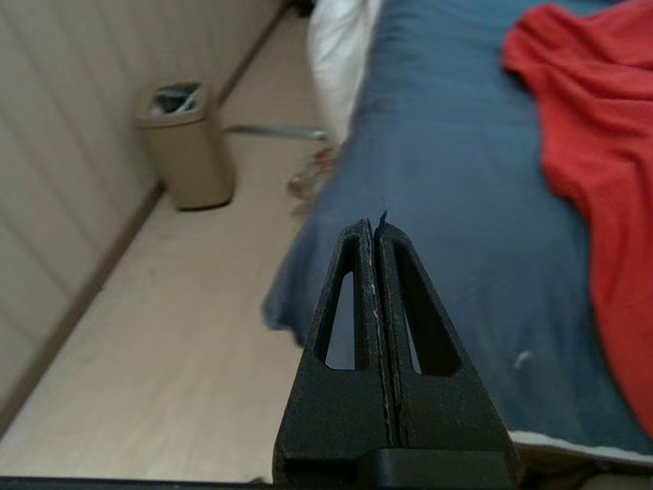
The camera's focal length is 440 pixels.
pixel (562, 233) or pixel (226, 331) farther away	Pixel (226, 331).
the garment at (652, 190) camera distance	30.9 cm.
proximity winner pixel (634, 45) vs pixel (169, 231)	Pixel (634, 45).
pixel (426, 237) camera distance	32.4 cm.
